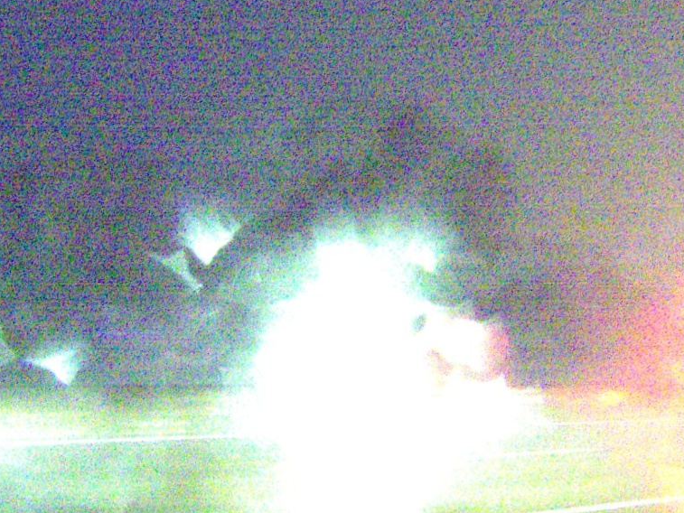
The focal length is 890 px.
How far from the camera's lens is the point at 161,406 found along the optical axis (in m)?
15.6

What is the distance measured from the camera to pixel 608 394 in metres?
23.5

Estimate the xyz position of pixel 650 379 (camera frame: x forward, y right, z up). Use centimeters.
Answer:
(2464, 818, -323)

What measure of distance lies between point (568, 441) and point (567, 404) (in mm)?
7324

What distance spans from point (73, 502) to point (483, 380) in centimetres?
1411

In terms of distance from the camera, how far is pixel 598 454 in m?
13.6

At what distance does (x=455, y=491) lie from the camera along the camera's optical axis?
9.48m

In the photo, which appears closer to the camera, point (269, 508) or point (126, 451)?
point (269, 508)

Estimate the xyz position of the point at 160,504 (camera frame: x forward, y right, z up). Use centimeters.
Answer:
(808, -171, -224)

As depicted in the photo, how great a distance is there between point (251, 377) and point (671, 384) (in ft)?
44.7

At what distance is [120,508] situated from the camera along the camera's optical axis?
782 cm

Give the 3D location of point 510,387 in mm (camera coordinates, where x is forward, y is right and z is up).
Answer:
(21332, 3910, -3016)

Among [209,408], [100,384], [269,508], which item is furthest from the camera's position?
[209,408]

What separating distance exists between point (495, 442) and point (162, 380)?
594 centimetres

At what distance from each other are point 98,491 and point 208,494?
1.10 metres

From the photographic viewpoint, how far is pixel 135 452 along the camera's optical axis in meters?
11.6

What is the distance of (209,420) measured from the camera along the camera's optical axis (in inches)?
629

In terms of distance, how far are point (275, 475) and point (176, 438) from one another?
155 inches

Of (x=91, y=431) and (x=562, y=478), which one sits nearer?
(x=562, y=478)

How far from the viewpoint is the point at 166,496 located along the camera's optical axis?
8.58 m

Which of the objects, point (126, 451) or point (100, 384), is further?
point (100, 384)

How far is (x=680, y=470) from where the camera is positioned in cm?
1165

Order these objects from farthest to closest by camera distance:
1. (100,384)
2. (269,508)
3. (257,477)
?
(100,384), (257,477), (269,508)
